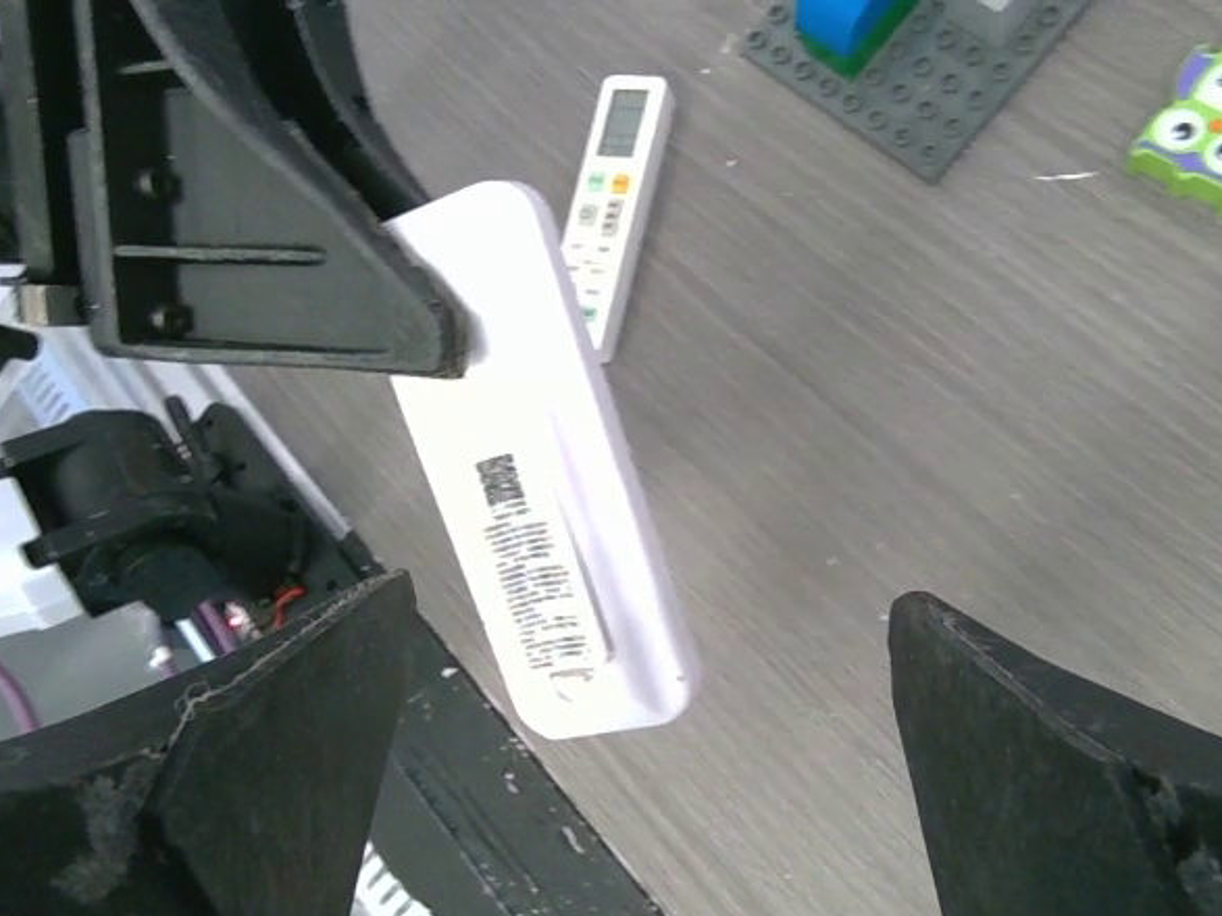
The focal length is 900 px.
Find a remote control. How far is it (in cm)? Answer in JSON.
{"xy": [631, 119], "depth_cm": 46.3}
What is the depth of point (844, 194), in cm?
43.9
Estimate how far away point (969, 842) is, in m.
0.110
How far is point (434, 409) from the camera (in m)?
0.207
